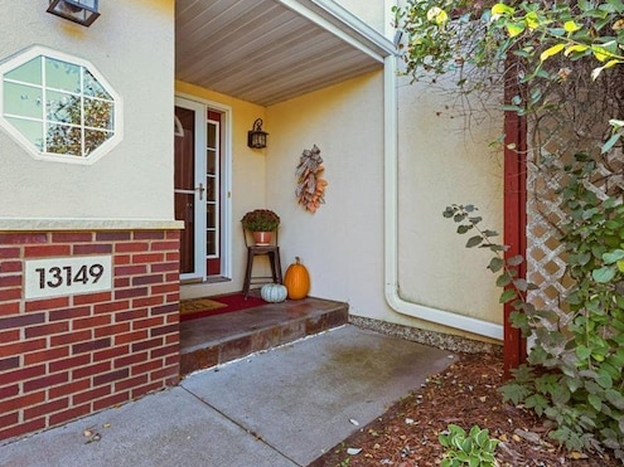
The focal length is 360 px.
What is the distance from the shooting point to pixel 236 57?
3175mm

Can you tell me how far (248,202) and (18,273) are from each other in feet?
9.37

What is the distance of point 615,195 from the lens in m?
1.91

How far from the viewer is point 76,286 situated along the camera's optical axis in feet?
6.17

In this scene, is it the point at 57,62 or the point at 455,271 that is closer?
the point at 57,62

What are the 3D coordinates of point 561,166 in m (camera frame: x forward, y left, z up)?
(2.09, -1.45, 0.39)

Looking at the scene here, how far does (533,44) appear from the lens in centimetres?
178

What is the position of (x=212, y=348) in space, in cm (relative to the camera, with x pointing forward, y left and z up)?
(250, 69, -79)

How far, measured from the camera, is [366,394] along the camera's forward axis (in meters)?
2.22

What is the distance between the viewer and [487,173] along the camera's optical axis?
9.18 feet

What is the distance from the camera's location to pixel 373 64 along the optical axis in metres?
3.39

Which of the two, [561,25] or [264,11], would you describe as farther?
[264,11]

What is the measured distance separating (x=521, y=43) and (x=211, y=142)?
3185 millimetres

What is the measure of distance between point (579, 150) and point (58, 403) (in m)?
3.16

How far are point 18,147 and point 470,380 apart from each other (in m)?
2.87

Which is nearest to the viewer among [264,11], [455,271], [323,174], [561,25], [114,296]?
[561,25]

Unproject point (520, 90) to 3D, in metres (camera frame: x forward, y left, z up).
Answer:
(2.24, -1.30, 0.90)

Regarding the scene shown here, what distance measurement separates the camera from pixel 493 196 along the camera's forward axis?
9.10 ft

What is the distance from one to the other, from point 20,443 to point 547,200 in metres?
3.20

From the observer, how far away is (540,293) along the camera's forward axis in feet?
8.00

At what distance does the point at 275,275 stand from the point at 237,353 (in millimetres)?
1620

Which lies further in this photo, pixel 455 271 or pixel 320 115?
pixel 320 115

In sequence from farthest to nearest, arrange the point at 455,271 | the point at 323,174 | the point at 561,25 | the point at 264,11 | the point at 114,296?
the point at 323,174 → the point at 455,271 → the point at 264,11 → the point at 114,296 → the point at 561,25
